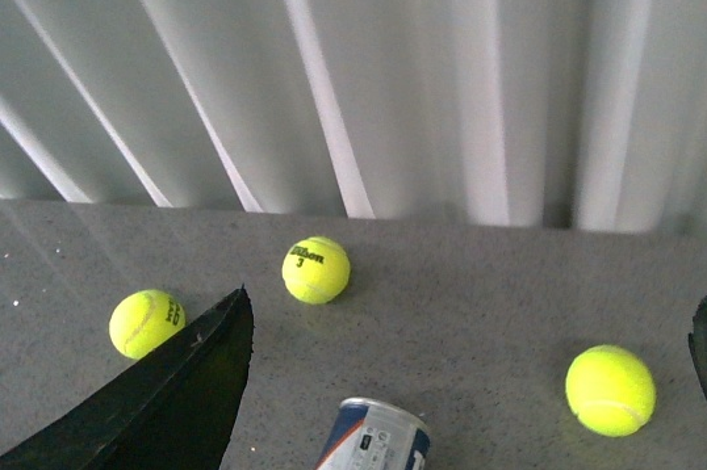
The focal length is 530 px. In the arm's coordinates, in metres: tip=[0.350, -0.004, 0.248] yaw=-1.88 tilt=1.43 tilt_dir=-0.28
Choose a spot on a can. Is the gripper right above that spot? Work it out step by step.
Can: at (375, 452)
Where the gripper would land: below the picture
Error right in the picture ≈ -0.079 m
Error up in the picture ≈ 0.105 m
Picture right, in the arm's axes = (cos(yaw), sin(yaw)) = (cos(-1.88), sin(-1.88)) = (-0.304, -0.953)
Picture up, in the arm's axes = (-sin(yaw), cos(yaw)) = (0.953, -0.304)
Move = error right × picture right + error up × picture up = -0.079 × (-0.304, -0.953) + 0.105 × (0.953, -0.304) = (0.124, 0.043) m
Target = tip + move = (0.350, -0.004) + (0.124, 0.043) = (0.474, 0.039) m
Distance to move = √(0.124² + 0.043²) = 0.131 m
Lined up (within 0.02 m)? 0.131 ≥ 0.02, so no
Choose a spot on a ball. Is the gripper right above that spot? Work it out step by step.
Ball: at (611, 394)
Where the gripper would land: below the picture
Error right in the picture ≈ 0.095 m
Error up in the picture ≈ 0.149 m
Picture right, in the arm's axes = (cos(yaw), sin(yaw)) = (cos(-1.88), sin(-1.88)) = (-0.304, -0.953)
Picture up, in the arm's axes = (-sin(yaw), cos(yaw)) = (0.953, -0.304)
Move = error right × picture right + error up × picture up = 0.095 × (-0.304, -0.953) + 0.149 × (0.953, -0.304) = (0.113, -0.136) m
Target = tip + move = (0.350, -0.004) + (0.113, -0.136) = (0.463, -0.140) m
Distance to move = √(0.113² + (-0.136)²) = 0.177 m
Lined up (within 0.02 m)? 0.177 ≥ 0.02, so no
